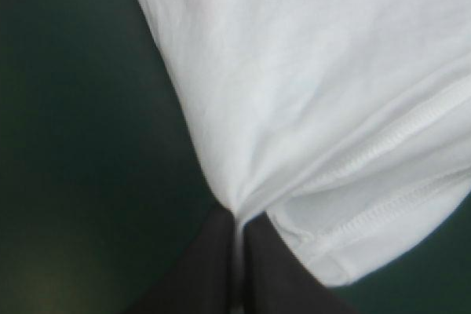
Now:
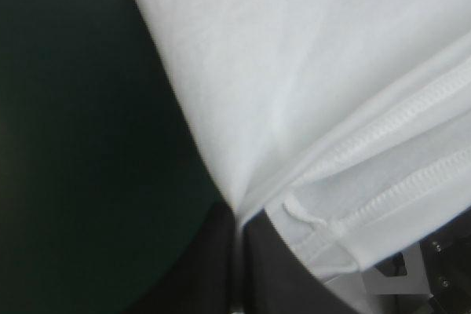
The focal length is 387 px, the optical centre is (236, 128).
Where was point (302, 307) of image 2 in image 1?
on the gripper
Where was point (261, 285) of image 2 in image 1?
on the gripper
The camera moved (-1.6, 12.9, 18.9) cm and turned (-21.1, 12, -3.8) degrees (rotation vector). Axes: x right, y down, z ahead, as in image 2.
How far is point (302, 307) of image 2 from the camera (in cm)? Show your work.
Same point in image 1: it moves with the camera, so can't triangulate
Depth ≈ 6.6 cm
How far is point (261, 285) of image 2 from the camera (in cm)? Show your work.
Same point in image 1: it moves with the camera, so can't triangulate
Depth ≈ 7.4 cm
